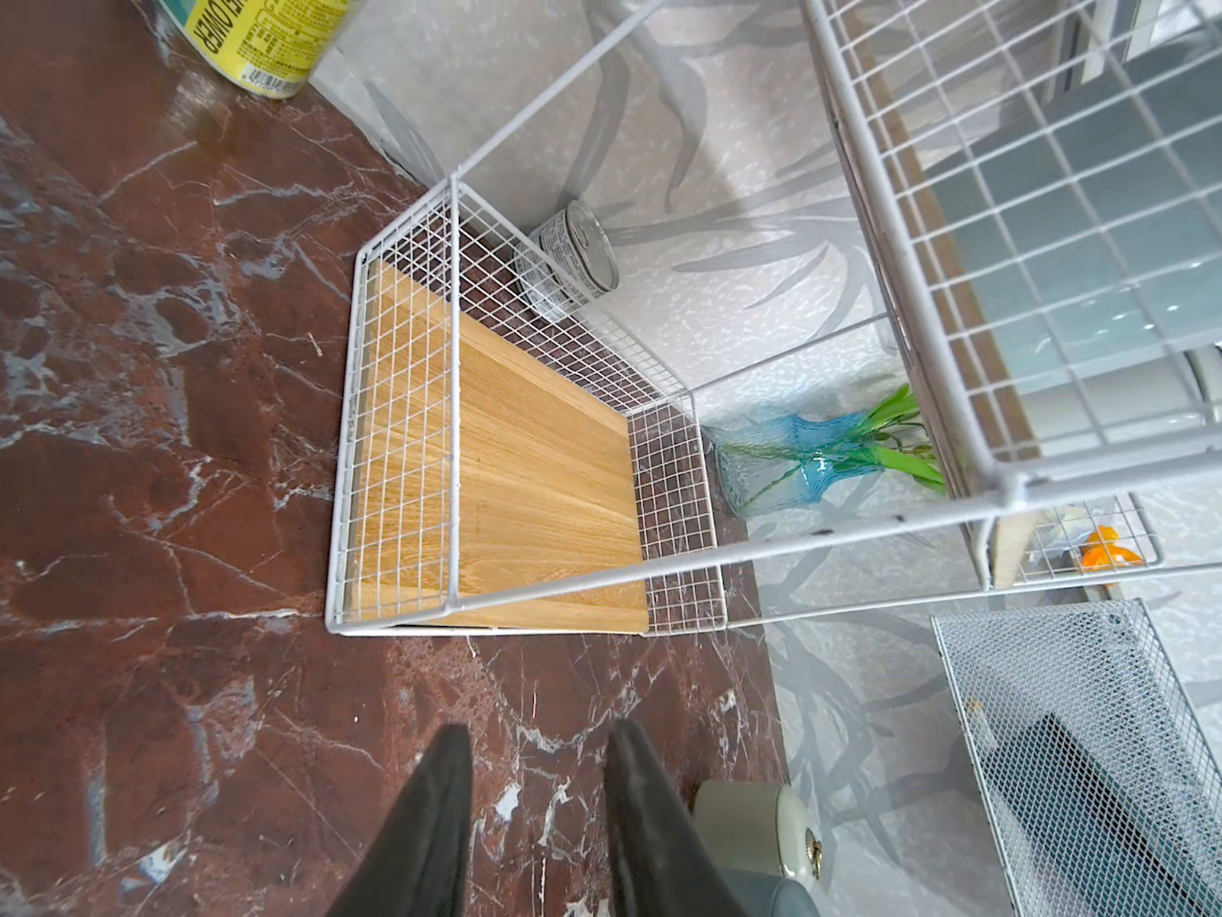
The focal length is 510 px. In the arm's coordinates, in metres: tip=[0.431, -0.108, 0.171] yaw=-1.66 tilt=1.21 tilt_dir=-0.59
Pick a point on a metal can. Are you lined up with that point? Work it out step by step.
Metal can: at (570, 237)
Spot straight below the gripper: (188, 749)
Error right in the image ≈ 0.148 m
Error up in the image ≈ 0.331 m
Image right, in the arm's axes = (cos(yaw), sin(yaw)) = (cos(-1.66), sin(-1.66)) = (-0.089, -0.996)
Image up, in the arm's axes = (-sin(yaw), cos(yaw)) = (0.996, -0.089)
Move = error right × image right + error up × image up = 0.148 × (-0.089, -0.996) + 0.331 × (0.996, -0.089) = (0.317, -0.177) m
Target = tip + move = (0.431, -0.108) + (0.317, -0.177) = (0.748, -0.285) m
Length of the move = √(0.317² + (-0.177)²) = 0.363 m
Lined up (within 0.02 m)? 0.363 ≥ 0.02, so no
